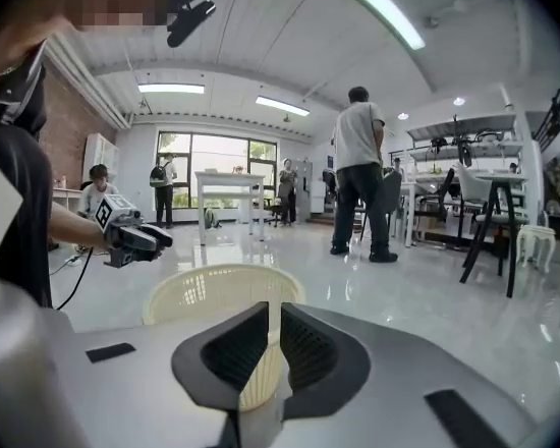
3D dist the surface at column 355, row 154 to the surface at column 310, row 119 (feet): 12
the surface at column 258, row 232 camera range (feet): 8
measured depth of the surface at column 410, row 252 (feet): 4
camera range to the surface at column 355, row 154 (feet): 3
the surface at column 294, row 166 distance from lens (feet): 14
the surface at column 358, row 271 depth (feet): 3
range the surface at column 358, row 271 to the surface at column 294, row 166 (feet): 13
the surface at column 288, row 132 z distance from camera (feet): 15
